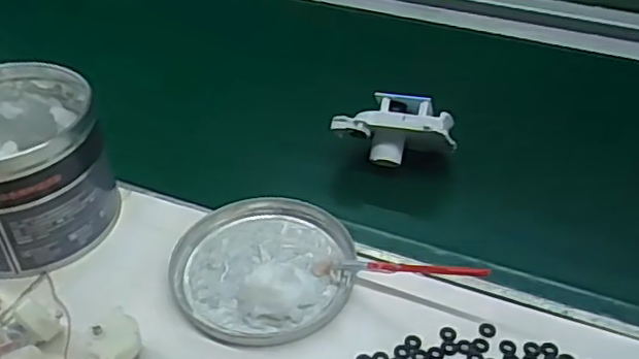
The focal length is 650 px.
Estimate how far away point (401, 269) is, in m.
0.435
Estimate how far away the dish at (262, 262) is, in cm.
47.0
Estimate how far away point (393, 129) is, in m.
0.528
